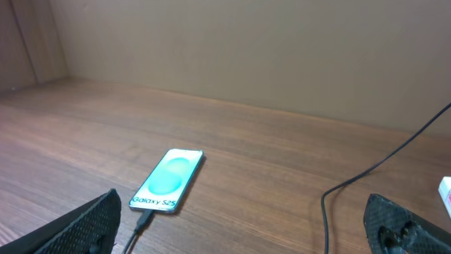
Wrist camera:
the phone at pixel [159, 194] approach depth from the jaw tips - 21 cm
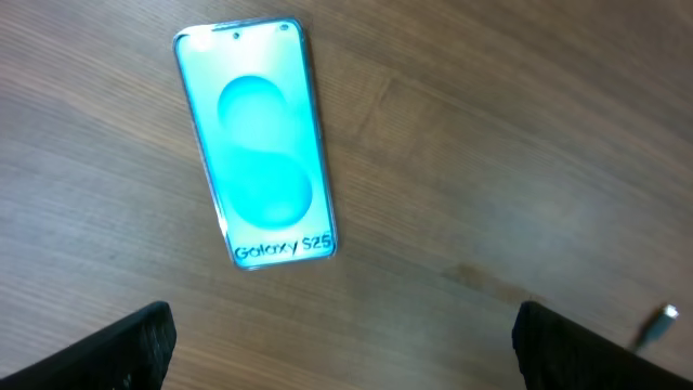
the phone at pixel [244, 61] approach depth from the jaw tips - 13 cm
